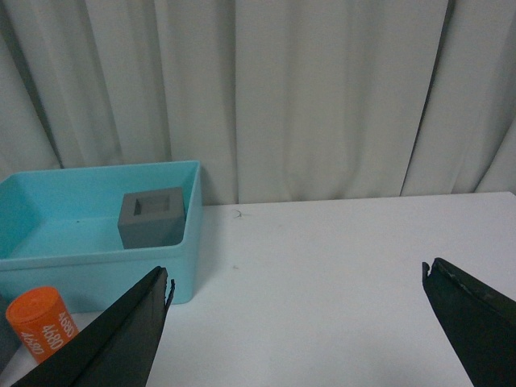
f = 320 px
The square-recess cube located at (151, 219) is how far from the camera (mm)? Answer in a sentence. -> The camera is 436 millimetres from the square-recess cube located at (151, 219).
Sideways distance, fingertips to the square-recess cube located at (151, 219) (mm)? Answer in a sentence. -> I'd say 155 millimetres left.
